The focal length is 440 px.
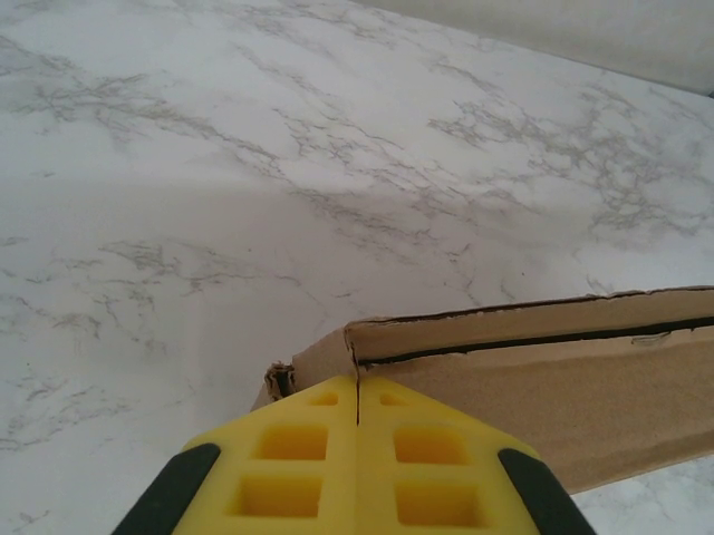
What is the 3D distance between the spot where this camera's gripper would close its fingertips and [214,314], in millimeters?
214

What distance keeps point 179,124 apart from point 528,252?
1.053 ft

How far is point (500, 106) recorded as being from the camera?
0.488 m

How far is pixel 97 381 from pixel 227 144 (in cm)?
19.8

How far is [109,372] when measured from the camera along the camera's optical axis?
0.832ft

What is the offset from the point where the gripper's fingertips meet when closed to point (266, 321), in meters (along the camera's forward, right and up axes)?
(0.201, -0.062, -0.008)

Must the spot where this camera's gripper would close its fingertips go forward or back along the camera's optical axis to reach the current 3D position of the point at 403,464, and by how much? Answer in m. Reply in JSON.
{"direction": "back", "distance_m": 0.034}

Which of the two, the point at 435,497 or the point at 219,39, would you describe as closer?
the point at 435,497

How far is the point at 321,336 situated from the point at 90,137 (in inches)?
8.72

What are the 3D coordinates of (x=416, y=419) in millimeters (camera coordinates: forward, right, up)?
(72, 10, -26)

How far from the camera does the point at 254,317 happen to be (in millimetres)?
296

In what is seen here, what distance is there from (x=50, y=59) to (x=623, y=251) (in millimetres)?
543

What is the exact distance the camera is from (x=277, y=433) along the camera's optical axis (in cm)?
7.1

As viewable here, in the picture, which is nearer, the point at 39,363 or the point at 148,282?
the point at 39,363

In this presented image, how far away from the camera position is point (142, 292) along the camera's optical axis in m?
0.279

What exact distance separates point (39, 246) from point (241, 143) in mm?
161

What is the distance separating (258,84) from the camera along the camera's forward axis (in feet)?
1.276

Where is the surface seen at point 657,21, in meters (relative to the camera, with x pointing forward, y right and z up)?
(0.582, 0.406, 0.328)

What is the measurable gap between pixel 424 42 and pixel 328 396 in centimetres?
50.6

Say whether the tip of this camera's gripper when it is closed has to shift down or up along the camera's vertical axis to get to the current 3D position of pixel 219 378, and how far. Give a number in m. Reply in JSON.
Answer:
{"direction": "down", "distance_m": 0.041}

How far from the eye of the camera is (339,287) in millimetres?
326

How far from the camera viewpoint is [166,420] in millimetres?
252

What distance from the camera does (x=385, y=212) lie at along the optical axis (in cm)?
37.1

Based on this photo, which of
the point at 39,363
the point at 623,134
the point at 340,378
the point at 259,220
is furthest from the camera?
the point at 623,134

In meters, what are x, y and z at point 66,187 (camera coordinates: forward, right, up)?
(0.293, -0.196, 0.053)

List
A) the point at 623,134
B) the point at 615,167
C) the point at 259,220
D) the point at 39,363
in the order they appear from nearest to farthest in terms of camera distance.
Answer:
the point at 39,363 < the point at 259,220 < the point at 615,167 < the point at 623,134

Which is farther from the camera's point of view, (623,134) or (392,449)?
(623,134)
